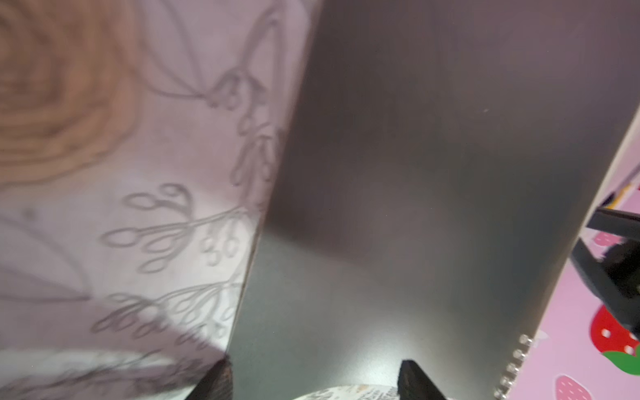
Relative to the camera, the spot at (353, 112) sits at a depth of 7.0 centimetres.
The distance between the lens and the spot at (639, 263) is 17.4 centimetres.
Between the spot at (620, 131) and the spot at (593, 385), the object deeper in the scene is the spot at (593, 385).
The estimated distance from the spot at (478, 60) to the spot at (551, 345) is 80.8 centimetres.
